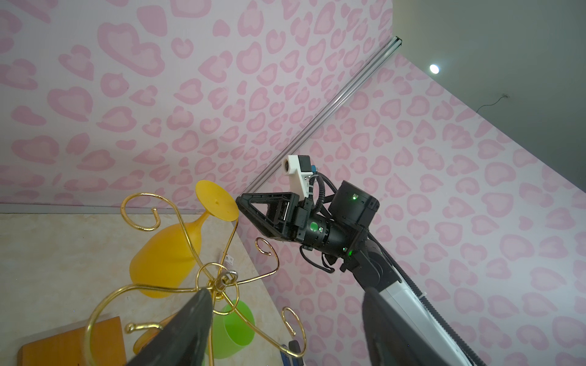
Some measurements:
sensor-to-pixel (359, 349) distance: 70.5 centimeters
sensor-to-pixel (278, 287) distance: 85.7 centimeters
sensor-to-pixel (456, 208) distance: 65.3 centimeters
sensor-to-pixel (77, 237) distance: 44.4 centimeters
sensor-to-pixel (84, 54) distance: 32.7 centimeters
